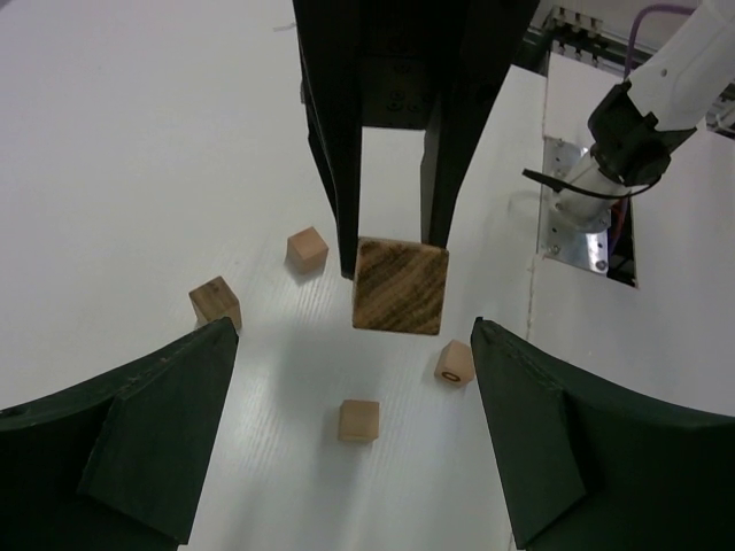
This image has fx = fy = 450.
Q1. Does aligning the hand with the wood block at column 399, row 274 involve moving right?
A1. yep

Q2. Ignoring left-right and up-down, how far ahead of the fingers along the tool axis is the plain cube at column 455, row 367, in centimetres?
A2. 11.8 cm

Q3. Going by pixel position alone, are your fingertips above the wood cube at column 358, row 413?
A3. yep

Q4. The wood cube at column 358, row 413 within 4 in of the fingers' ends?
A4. nope

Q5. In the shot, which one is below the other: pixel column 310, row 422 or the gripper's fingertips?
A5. pixel column 310, row 422

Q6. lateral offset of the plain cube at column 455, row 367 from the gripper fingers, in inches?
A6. 3.3 in to the right

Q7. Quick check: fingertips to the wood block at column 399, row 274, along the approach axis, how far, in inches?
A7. 0.6 in

